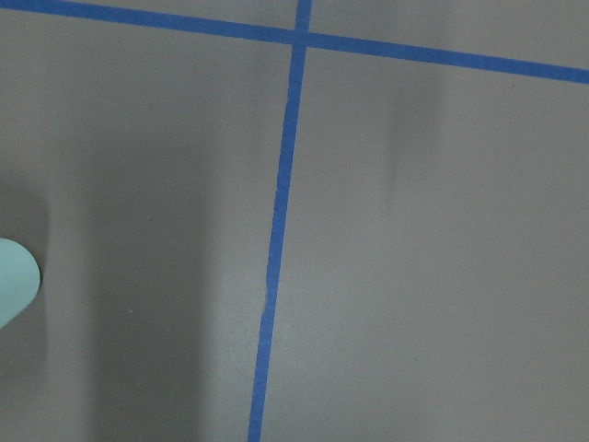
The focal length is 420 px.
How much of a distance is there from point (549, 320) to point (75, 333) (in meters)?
0.368

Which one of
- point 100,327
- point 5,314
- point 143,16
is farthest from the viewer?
point 100,327

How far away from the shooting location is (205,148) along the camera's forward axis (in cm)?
31.0

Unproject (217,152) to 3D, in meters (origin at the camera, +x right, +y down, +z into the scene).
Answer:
(-0.056, -0.049, 0.310)

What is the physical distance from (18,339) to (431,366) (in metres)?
0.317

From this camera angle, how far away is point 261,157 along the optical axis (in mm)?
312

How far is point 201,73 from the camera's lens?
304 mm

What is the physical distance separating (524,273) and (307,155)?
19.2 cm

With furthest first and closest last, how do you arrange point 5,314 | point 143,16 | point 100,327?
point 100,327
point 143,16
point 5,314

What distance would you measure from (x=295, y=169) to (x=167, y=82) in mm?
111

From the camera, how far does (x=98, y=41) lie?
29.9 centimetres

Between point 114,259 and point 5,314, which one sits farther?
point 114,259

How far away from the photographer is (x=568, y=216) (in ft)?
1.071

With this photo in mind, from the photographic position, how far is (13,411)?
1.066 feet

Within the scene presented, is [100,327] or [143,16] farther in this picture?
[100,327]

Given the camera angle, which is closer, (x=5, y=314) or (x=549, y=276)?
(x=5, y=314)

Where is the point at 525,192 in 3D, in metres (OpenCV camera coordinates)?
(0.176, -0.020, 0.323)

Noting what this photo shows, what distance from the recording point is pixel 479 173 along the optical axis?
0.320m

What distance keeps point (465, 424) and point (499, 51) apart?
0.291 meters

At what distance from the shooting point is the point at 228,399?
0.331m

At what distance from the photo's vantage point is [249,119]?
30.9cm

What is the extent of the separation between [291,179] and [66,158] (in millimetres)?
163

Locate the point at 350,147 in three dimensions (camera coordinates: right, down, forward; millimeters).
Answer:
(41, -53, 314)
